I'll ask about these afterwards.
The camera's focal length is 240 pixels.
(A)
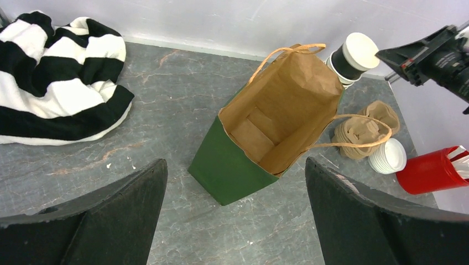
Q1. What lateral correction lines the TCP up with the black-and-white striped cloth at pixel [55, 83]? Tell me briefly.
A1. 0.310 m to the left.

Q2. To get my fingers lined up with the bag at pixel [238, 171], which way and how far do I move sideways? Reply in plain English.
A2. 0.002 m to the right to line up with the bag at pixel [238, 171].

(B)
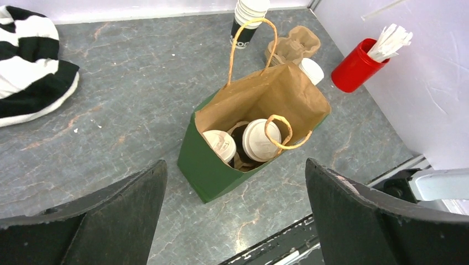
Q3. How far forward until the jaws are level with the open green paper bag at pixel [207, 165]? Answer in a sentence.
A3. The open green paper bag at pixel [207, 165] is 0.117 m ahead.

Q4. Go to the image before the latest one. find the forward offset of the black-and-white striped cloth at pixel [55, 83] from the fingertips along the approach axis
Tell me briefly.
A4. Something like 0.246 m.

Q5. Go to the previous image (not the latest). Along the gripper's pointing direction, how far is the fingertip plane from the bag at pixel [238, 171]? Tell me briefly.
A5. Estimated 0.092 m.

